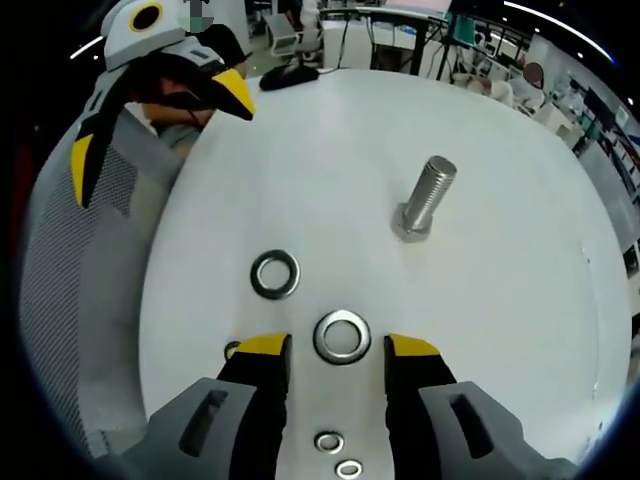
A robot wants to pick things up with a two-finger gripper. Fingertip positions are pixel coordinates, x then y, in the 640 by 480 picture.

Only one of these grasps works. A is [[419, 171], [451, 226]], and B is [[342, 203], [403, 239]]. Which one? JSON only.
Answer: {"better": "A", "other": "misses"}

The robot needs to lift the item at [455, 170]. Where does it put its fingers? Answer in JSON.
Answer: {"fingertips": [[399, 182], [451, 215]]}

